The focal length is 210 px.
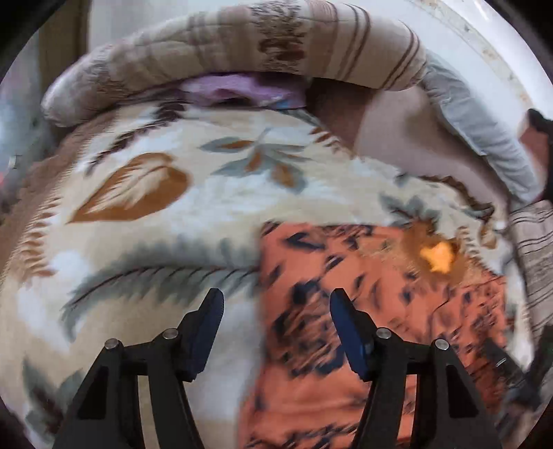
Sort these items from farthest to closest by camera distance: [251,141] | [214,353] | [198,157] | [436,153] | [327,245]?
[436,153], [251,141], [198,157], [327,245], [214,353]

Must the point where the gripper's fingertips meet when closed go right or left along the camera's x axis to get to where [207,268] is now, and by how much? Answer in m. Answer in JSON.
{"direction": "left", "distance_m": 0.058}

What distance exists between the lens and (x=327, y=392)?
118 mm

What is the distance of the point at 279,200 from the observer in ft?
0.773

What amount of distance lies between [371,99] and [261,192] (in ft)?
0.972

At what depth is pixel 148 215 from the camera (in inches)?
7.31

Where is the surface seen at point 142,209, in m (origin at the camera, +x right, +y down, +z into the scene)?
(-0.138, -0.029, 0.187)

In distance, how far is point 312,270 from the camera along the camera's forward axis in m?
0.178

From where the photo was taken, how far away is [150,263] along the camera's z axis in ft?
0.529

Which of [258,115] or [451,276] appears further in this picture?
[258,115]

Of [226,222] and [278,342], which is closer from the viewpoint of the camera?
[278,342]

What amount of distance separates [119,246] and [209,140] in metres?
0.188

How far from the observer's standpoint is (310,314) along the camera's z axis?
0.494ft

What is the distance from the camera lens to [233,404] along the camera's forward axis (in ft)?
0.378

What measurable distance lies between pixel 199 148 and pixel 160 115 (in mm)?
124

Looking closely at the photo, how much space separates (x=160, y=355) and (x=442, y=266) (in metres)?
0.318

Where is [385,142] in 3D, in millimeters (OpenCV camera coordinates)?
(217, -187, 349)

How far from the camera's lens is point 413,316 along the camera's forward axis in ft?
0.589

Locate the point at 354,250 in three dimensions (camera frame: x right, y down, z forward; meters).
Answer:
(0.081, 0.014, 0.208)

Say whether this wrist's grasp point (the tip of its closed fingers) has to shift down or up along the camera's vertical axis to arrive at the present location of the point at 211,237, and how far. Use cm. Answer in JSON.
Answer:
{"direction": "up", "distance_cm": 3.4}

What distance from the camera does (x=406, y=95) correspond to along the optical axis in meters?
0.293

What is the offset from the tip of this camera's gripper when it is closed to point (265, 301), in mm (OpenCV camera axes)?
(-8, 14, 27)

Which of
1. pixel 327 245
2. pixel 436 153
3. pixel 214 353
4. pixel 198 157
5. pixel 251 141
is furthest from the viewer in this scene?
pixel 436 153

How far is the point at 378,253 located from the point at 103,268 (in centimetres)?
27.9

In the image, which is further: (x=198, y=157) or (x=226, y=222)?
(x=198, y=157)

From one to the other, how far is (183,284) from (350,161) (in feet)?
1.008

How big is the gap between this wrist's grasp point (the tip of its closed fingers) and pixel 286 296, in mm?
32
